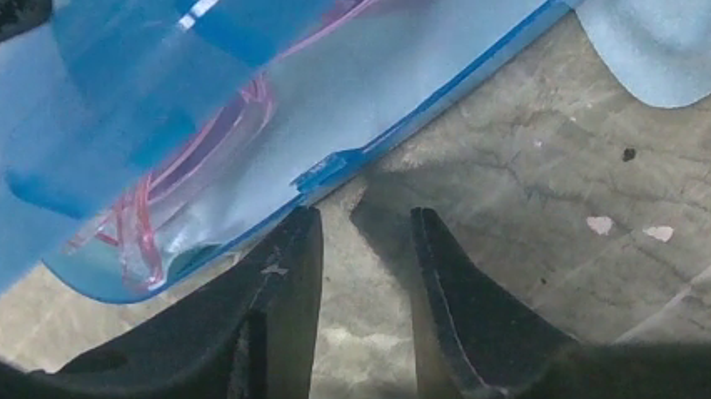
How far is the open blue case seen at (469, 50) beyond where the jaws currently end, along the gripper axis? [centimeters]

1.9 cm

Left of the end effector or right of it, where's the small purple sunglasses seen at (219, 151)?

left

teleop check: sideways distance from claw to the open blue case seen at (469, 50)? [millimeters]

right by 21 mm

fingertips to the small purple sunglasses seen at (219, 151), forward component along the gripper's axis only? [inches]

0.7 in

